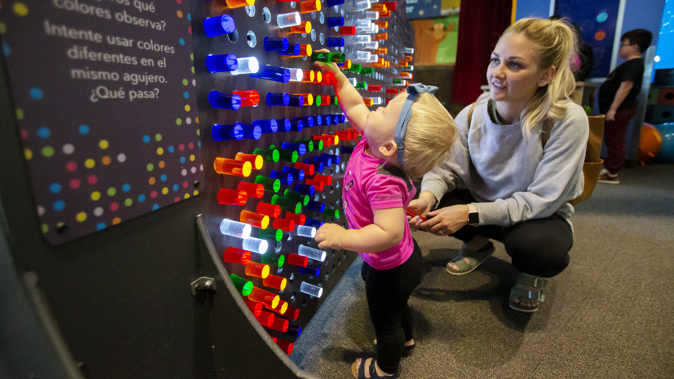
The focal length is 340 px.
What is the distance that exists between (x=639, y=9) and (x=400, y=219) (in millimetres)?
4457

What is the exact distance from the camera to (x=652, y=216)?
7.05ft

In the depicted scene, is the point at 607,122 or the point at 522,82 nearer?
the point at 522,82

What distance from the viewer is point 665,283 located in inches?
53.9

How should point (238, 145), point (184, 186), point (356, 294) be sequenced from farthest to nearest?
point (356, 294) → point (238, 145) → point (184, 186)

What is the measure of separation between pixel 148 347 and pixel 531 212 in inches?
41.8

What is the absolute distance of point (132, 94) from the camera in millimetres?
455

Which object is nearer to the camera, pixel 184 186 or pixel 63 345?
pixel 63 345

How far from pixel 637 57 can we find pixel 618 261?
255 cm

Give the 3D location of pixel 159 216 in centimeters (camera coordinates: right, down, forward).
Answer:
(-27, 4, 53)

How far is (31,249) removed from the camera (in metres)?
0.38

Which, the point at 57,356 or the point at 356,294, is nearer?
the point at 57,356

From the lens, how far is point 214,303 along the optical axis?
25.2 inches

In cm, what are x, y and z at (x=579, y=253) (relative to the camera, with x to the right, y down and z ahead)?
(116, 31, 164)

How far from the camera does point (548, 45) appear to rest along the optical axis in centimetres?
101

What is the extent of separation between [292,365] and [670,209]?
2.81 meters

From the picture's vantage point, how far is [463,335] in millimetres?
1076

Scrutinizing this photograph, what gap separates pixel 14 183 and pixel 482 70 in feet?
13.7

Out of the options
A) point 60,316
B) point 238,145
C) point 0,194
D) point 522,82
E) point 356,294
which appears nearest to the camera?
point 0,194

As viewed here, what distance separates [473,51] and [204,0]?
12.9ft

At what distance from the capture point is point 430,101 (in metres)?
0.70

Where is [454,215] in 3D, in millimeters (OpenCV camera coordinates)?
(356, 78, 1041)

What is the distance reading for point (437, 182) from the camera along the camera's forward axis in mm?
1250
